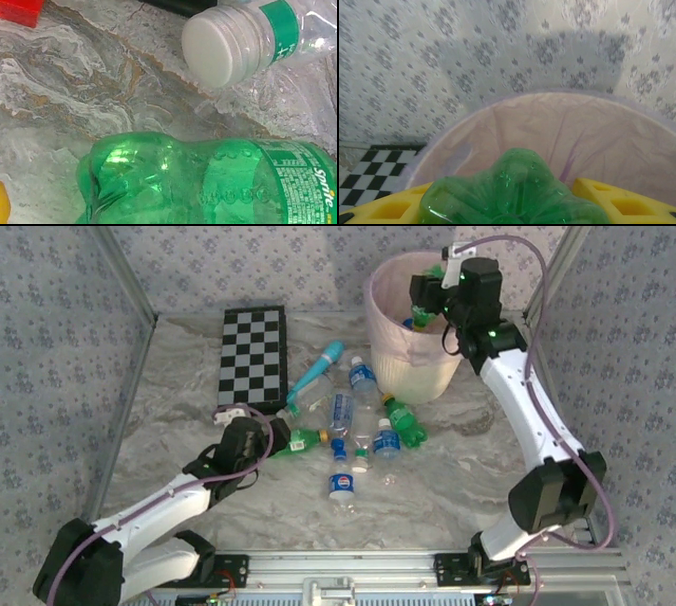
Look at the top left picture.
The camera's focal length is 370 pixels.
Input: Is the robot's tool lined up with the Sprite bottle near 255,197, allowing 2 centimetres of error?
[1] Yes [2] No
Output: 2
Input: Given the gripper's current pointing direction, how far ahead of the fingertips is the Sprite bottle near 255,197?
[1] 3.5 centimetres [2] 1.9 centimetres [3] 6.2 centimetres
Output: 1
